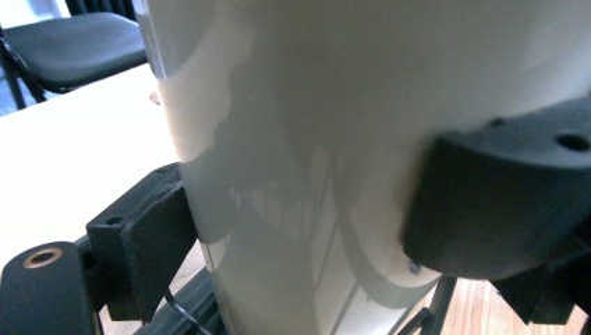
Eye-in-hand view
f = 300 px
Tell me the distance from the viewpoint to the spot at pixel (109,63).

I'd estimate 74.9 centimetres.

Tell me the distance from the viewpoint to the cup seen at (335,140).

I'd estimate 4.7 centimetres.

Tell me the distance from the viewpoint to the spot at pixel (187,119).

I'd estimate 5.7 centimetres.

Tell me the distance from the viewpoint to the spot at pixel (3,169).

I'd estimate 23.7 centimetres.

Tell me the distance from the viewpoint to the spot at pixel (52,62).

I'd estimate 71.5 centimetres.

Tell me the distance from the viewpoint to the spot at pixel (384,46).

I'd estimate 3.9 centimetres.

